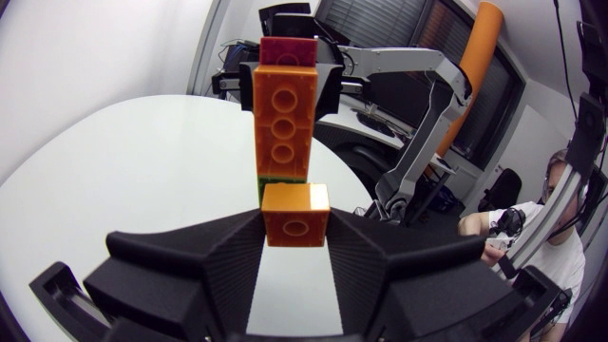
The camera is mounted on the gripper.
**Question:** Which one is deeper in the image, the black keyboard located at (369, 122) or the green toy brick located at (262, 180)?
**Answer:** Looks like the black keyboard.

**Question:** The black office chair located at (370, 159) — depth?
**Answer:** I'd say 1027 millimetres.

